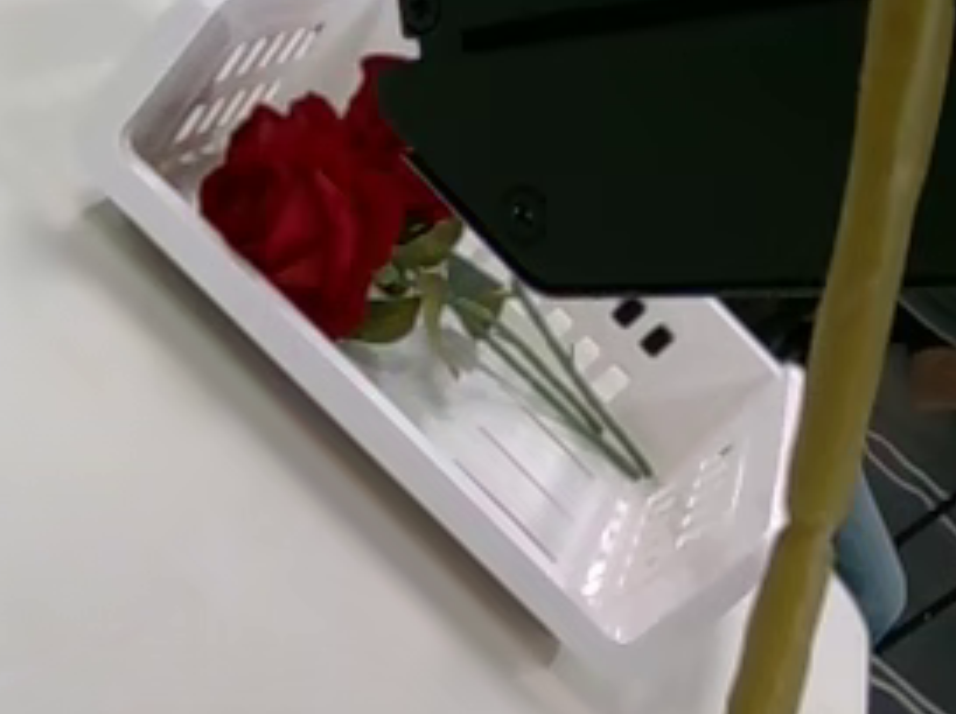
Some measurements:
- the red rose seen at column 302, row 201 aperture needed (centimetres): 9.0
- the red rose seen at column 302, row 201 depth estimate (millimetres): 615
